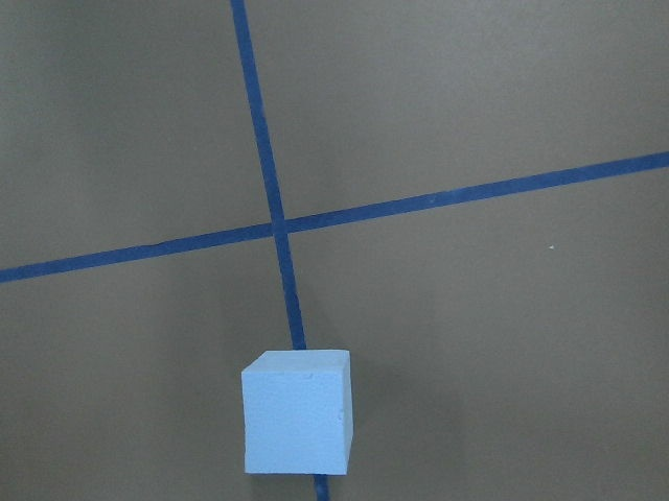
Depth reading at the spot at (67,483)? 36.4 centimetres
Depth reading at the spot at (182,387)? 35.3 centimetres
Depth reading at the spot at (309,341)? 34.2 centimetres
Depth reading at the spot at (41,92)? 37.0 centimetres
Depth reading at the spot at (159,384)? 35.5 centimetres
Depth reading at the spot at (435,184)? 33.2 centimetres
